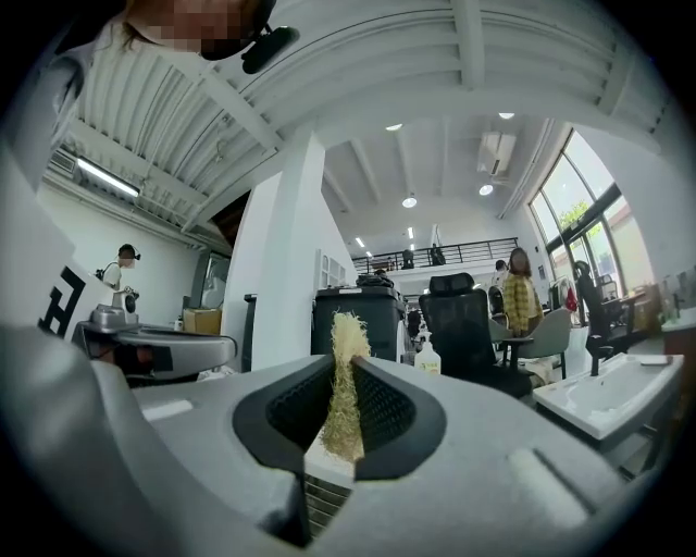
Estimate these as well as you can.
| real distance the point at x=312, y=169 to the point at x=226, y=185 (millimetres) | 1428 |
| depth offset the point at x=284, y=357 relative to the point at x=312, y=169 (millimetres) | -403 |
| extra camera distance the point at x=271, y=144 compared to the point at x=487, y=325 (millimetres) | 390 |
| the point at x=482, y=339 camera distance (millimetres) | 899 |
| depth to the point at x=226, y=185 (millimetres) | 1675 |
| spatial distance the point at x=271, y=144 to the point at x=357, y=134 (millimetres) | 849 |
